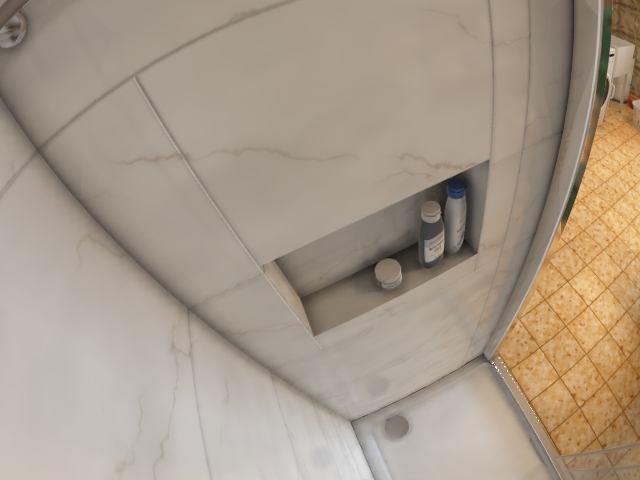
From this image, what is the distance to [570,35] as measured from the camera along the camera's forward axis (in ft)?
0.96

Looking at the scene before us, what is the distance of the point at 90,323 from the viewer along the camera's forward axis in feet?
0.70

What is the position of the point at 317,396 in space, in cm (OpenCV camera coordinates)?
(-0.8, 47.7, 85.2)

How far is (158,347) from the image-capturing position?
0.989ft

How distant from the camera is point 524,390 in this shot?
111.9cm

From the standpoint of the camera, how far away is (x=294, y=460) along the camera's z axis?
47.8cm

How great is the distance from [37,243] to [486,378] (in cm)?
160.6

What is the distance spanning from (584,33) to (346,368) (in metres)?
0.89

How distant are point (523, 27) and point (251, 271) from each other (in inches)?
20.02

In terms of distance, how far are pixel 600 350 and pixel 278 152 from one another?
1.81 m

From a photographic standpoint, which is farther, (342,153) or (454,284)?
(454,284)

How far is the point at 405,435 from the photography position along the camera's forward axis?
1171 mm

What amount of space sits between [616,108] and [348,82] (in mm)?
4149

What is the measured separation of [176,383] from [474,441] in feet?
4.45

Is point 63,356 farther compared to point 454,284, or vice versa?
point 454,284

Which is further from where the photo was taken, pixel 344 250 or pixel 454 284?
pixel 454 284

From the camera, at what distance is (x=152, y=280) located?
356 mm

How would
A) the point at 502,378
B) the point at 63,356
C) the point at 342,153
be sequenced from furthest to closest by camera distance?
the point at 502,378, the point at 342,153, the point at 63,356

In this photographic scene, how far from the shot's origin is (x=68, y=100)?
0.631ft

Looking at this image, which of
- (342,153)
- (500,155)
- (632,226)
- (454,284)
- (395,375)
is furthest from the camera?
(632,226)

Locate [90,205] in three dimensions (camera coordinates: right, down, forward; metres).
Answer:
(-0.249, -0.037, 0.267)

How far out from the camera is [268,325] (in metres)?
0.51

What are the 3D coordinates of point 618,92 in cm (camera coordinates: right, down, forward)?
(359.4, -177.6, 211.4)
